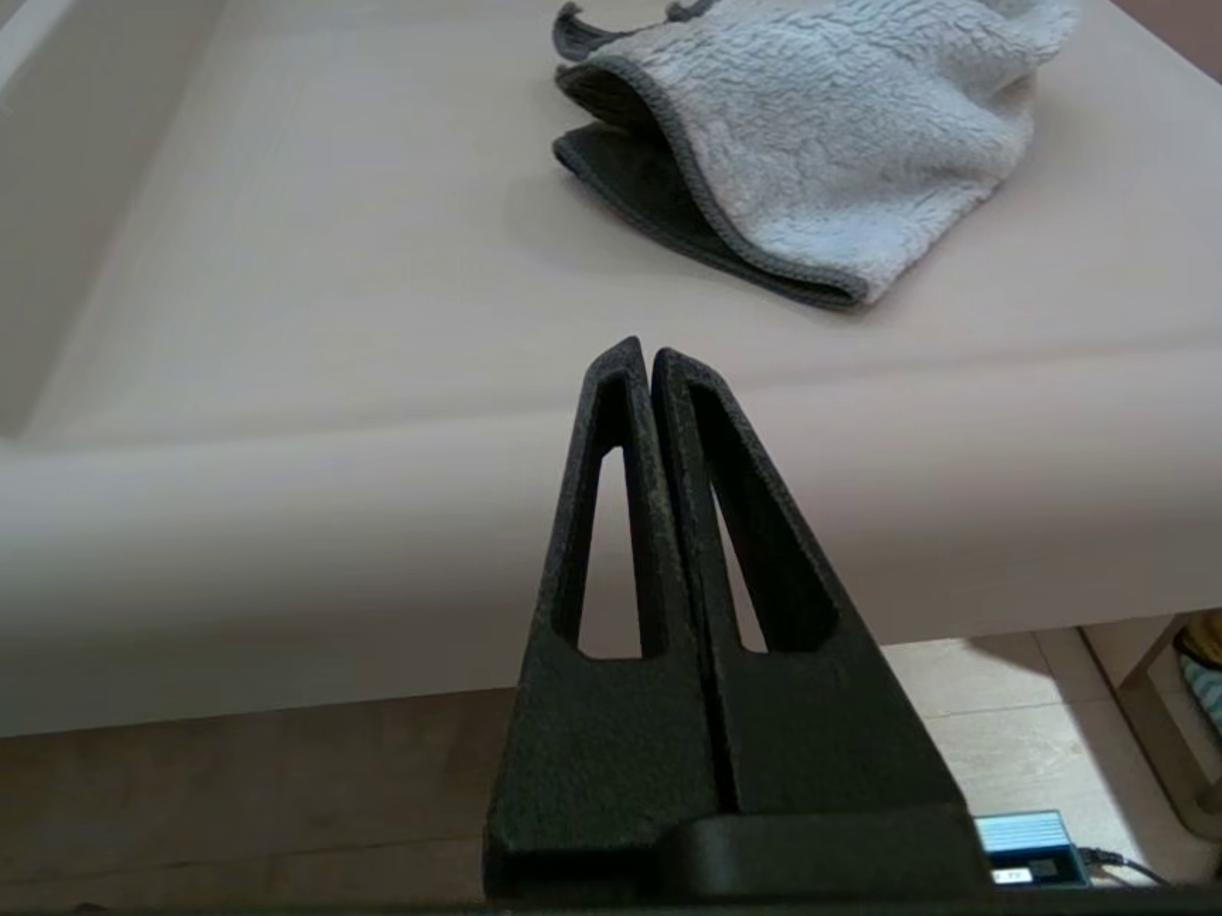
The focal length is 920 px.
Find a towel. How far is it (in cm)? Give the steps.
Pixel: (830, 122)
Endpoints: (592, 190), (1050, 60)
Span in pixels = sqrt((1050 - 592)^2 + (190 - 60)^2) = 476 px
Physical span ≈ 13.5 cm
Distance = focal length * physical span / span in pixels = 920 * 13.5 / 476 = 26.1 cm
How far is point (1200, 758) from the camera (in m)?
0.895
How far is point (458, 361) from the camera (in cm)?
23.5
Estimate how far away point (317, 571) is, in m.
0.204
